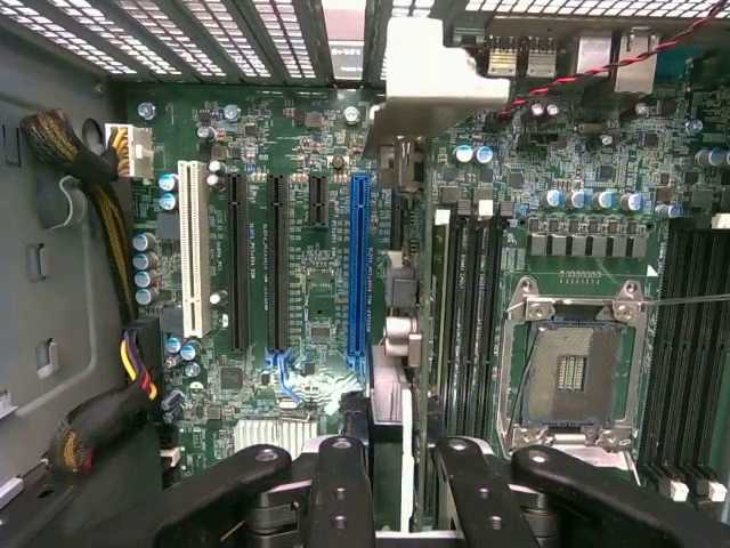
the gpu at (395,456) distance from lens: 0.12 m
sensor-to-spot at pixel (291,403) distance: 0.24 m
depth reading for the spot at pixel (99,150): 0.21 m
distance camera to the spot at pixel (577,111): 0.22 m
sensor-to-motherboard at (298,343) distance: 0.24 m
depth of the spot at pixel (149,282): 0.23 m
